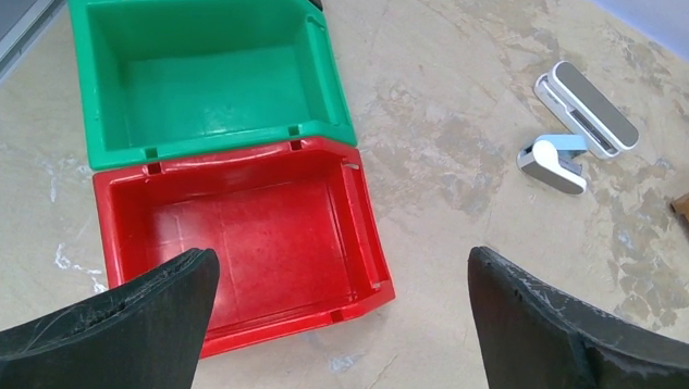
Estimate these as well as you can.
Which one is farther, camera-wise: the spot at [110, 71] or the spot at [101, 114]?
The spot at [110, 71]
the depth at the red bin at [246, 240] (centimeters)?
Around 36.6 cm
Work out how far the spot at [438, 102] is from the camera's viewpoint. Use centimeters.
Around 43.0 cm
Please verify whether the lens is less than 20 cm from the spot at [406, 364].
No
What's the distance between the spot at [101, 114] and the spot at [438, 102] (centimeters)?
Around 27.7 cm
